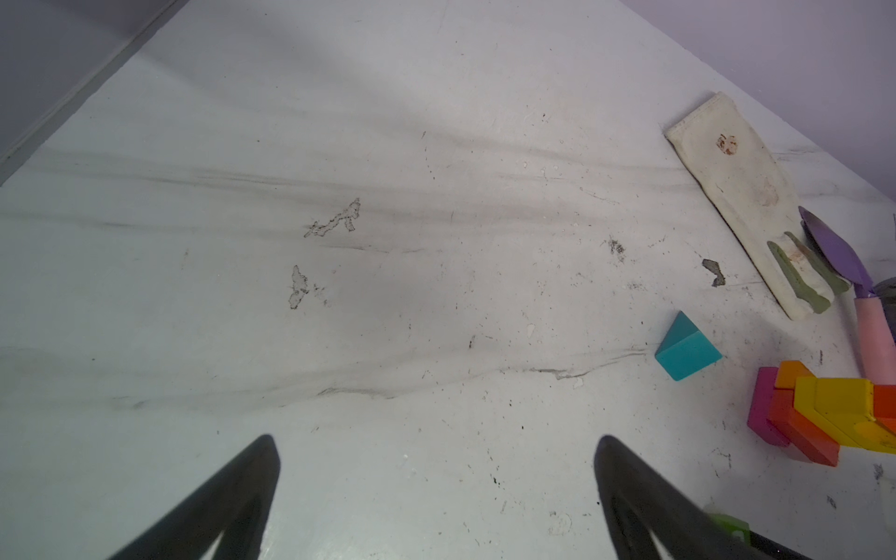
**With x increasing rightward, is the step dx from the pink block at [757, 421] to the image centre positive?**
No

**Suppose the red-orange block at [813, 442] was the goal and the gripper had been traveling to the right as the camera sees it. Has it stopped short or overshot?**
Stopped short

